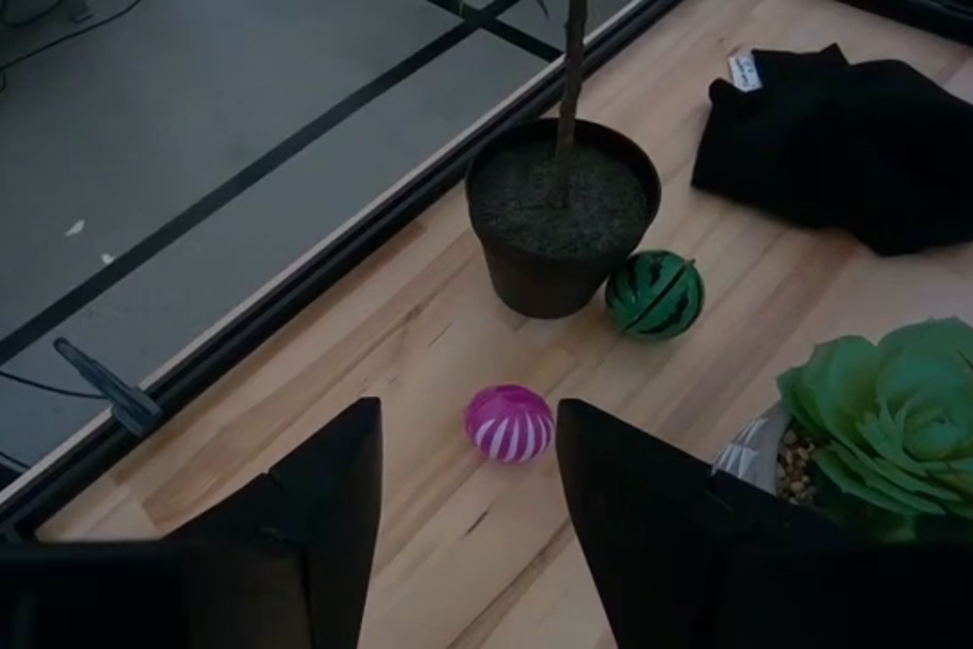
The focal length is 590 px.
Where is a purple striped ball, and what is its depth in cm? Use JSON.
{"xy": [507, 413], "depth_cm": 34.7}
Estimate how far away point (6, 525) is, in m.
0.367
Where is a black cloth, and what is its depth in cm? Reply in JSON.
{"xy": [851, 150], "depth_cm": 41.5}
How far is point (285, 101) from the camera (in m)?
1.970
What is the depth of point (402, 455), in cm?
38.6
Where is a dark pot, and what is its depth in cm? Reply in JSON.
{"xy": [546, 287], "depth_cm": 37.9}
